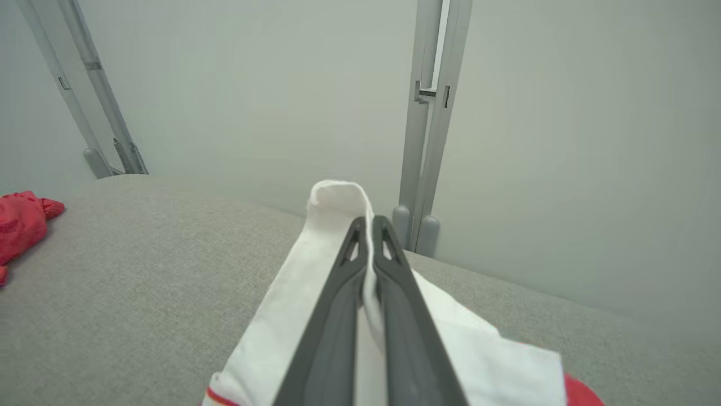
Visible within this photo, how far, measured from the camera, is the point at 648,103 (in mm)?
373

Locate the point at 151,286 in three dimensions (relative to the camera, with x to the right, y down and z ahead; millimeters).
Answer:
(-198, 81, 261)

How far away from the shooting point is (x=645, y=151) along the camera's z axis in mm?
401

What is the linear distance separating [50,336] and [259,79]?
563 mm

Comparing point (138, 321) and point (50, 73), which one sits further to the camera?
point (50, 73)

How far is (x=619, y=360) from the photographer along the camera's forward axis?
225 mm

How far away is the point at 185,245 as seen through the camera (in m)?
0.311

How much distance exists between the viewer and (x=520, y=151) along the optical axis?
475 mm

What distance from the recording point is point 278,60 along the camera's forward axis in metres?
0.581

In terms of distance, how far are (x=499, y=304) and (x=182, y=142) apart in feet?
3.060

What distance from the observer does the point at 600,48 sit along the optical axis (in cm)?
36.6

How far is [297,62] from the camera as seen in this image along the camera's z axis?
56.7 cm

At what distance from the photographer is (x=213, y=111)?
729mm

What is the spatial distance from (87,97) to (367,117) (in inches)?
36.37

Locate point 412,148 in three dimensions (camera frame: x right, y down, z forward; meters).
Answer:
(0.105, -0.106, 0.561)

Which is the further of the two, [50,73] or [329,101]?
[50,73]

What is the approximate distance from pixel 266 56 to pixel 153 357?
22.62 inches

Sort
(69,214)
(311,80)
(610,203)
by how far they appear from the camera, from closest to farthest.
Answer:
(69,214) < (610,203) < (311,80)

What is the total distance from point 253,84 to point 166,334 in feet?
1.861

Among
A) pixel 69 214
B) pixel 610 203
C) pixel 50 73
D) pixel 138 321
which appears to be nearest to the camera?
pixel 138 321

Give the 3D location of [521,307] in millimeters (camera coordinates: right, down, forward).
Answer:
(158, 104, 271)

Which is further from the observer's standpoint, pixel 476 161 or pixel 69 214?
pixel 476 161

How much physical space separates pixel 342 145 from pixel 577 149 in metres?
0.431
